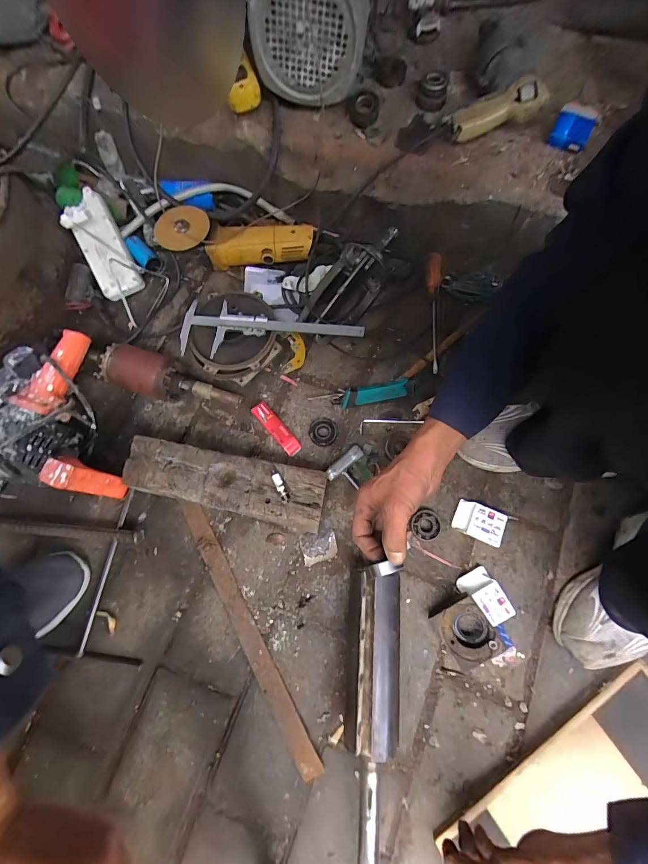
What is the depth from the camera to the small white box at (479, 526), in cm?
54.7
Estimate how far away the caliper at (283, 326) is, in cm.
58.4
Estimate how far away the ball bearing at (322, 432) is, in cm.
59.4
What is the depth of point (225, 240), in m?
0.626
